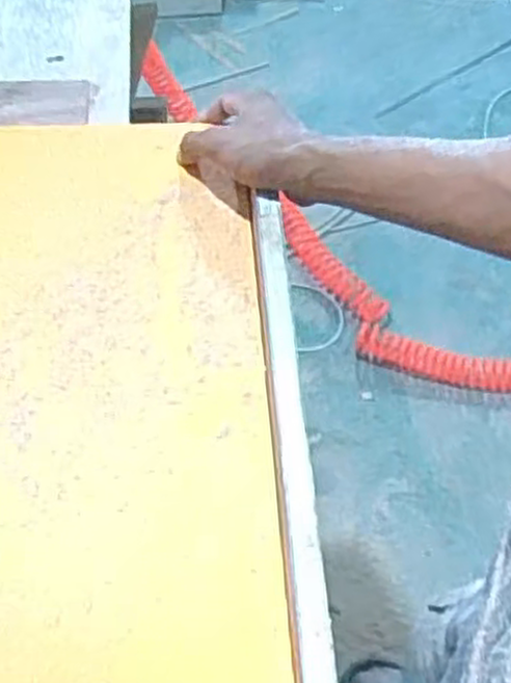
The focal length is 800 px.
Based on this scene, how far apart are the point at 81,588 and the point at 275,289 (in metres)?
0.225

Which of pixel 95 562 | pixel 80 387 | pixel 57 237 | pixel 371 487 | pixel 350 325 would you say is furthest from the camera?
pixel 350 325

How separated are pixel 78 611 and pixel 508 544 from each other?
0.270m

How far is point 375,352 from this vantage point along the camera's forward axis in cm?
148.8

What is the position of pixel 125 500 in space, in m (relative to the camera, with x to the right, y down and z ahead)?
(-0.080, 0.096, 0.492)

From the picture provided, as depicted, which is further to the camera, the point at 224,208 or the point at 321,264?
the point at 321,264

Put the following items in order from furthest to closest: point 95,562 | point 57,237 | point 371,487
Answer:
1. point 371,487
2. point 57,237
3. point 95,562

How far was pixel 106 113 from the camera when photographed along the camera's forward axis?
699mm

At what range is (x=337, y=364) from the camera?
4.889 feet

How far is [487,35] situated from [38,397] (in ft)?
5.702

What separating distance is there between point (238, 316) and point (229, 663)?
0.219m

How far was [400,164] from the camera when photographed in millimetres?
496

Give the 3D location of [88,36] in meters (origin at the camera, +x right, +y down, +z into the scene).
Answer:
(-0.161, -0.296, 0.743)

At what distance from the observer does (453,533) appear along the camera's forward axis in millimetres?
1363

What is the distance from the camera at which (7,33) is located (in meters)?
0.741

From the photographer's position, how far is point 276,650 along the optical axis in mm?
460

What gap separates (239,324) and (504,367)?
1.033m

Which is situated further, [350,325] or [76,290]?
[350,325]

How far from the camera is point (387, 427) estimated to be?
143.6 cm

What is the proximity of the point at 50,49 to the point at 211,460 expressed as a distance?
17.61 inches

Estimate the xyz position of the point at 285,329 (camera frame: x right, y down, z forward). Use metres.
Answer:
(0.019, -0.009, 0.536)

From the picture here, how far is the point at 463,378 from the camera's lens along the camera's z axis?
1483mm

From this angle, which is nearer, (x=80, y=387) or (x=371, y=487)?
(x=80, y=387)
